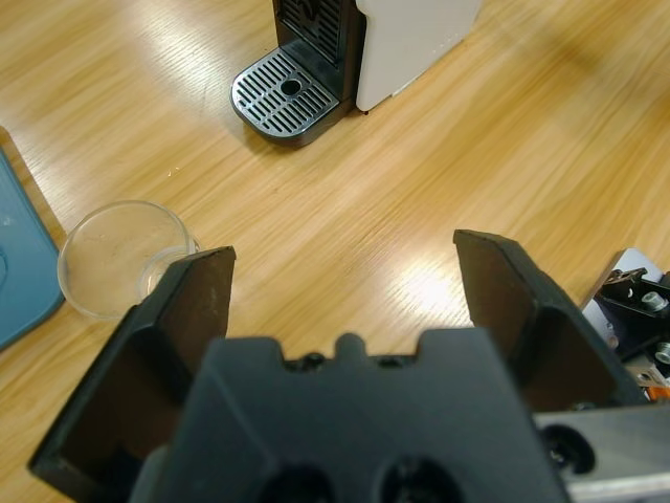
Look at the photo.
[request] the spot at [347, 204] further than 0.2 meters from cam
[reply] yes
